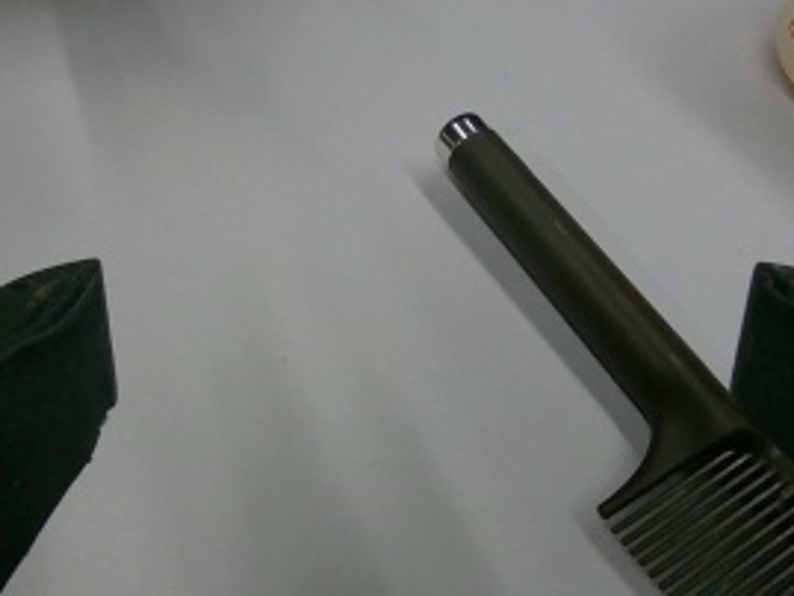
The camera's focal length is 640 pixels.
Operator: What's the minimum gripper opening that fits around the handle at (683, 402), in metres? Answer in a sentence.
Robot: The true width of the handle at (683, 402) is 0.019 m.
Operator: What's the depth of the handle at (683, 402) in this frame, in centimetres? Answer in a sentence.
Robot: The distance from the camera to the handle at (683, 402) is 15.0 cm.
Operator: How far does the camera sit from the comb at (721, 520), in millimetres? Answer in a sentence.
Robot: The comb at (721, 520) sits 137 mm from the camera.
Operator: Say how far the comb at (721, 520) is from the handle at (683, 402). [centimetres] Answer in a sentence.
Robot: The direct distance between the comb at (721, 520) and the handle at (683, 402) works out to 2.6 cm.
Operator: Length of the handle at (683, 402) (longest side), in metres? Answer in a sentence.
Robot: The estimated length of the handle at (683, 402) is 0.110 m.
